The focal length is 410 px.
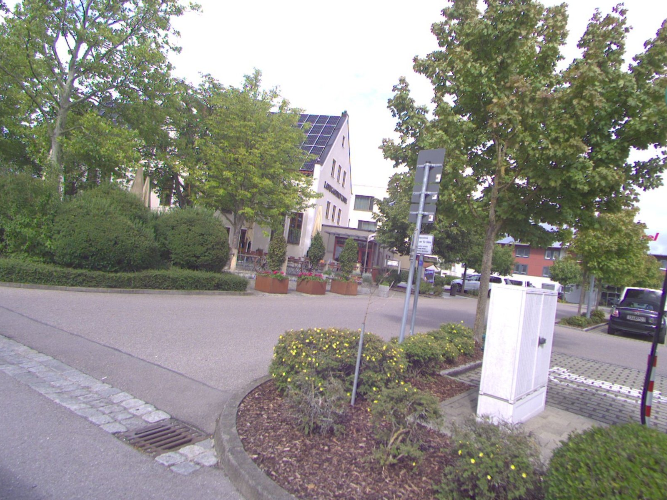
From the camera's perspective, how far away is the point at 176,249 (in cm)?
1148

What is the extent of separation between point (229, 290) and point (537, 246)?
836 centimetres

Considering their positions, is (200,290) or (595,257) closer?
(200,290)

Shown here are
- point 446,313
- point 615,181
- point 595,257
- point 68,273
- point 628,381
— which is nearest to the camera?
point 615,181

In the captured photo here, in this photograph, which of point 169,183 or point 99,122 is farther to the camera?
point 169,183

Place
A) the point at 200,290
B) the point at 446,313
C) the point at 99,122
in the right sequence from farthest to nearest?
the point at 99,122 > the point at 446,313 > the point at 200,290

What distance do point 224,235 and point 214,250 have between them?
25.3 inches

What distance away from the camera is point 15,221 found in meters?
9.03

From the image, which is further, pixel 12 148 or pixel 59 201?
pixel 12 148

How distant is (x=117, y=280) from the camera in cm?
982

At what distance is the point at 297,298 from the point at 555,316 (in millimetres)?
9655

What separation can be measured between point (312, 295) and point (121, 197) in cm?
695

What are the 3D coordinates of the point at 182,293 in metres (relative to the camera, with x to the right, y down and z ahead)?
(-3.91, 1.10, 10.93)

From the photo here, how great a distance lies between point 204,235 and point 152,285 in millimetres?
2055

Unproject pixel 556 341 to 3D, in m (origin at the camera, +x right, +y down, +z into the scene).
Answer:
(2.45, 0.96, 4.36)

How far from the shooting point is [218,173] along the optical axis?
18869 millimetres

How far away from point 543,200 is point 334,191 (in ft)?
96.6

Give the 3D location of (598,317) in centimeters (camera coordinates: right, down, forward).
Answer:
(1201, 292, 1785)

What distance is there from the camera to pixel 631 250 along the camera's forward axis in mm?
16306

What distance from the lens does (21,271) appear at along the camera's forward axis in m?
8.90

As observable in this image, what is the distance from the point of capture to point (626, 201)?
24.9 ft

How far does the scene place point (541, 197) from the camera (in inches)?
318

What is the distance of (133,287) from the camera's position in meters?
10.1
